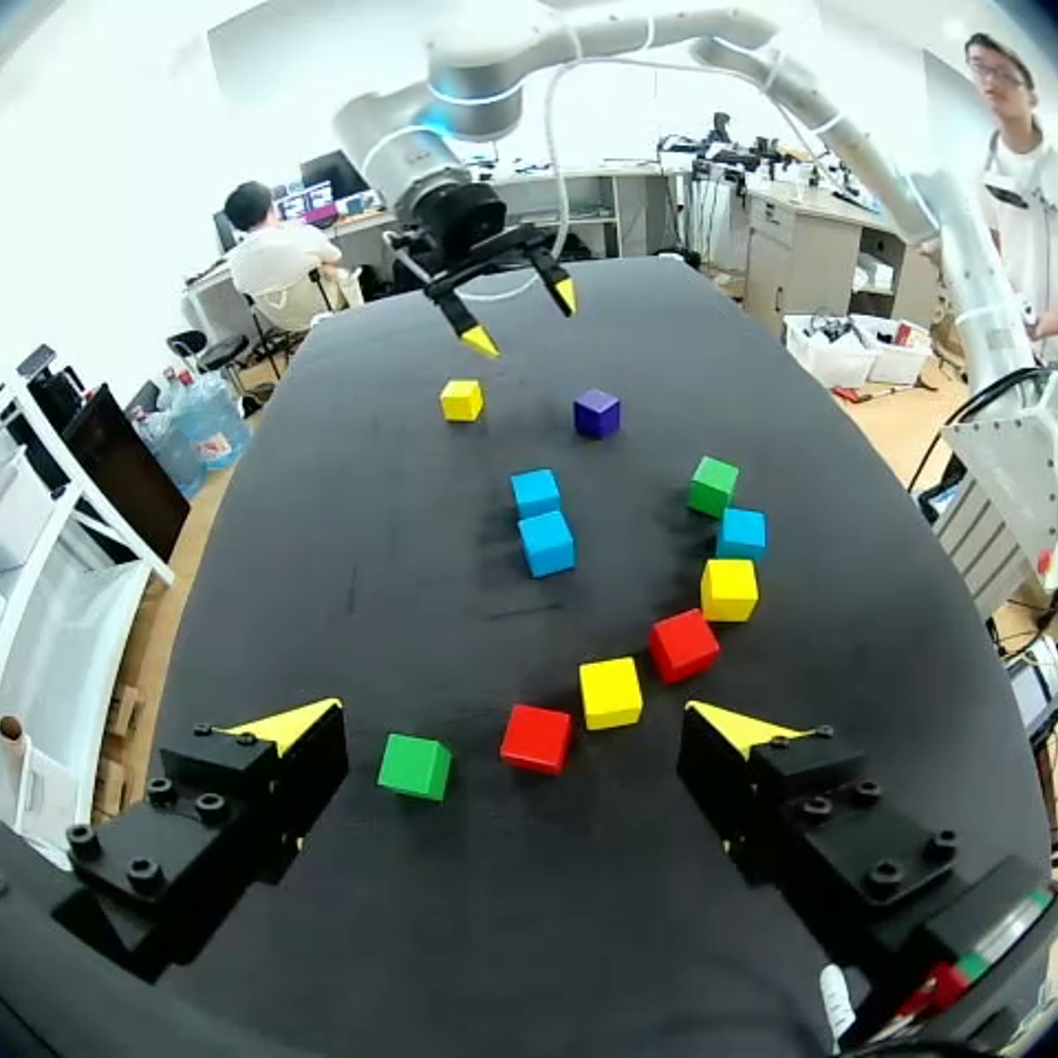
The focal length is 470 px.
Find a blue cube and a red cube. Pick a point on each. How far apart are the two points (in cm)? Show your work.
Blue cube: at (549, 549), depth ≈ 30.4 cm
Red cube: at (682, 640), depth ≈ 24.7 cm
Difference in the image plane ≈ 8.8 cm
Depth difference = 30.4 − 24.7 = 5.7 cm
Total distance = √(difference in the image plane² + depth difference²) = √(8.8² + 5.7²) = 10.5 cm
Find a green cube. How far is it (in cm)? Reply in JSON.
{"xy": [413, 761], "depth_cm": 22.4}
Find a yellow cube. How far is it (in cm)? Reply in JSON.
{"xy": [609, 682], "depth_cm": 23.9}
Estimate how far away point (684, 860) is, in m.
0.191
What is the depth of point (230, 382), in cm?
207.9
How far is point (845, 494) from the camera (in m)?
0.326
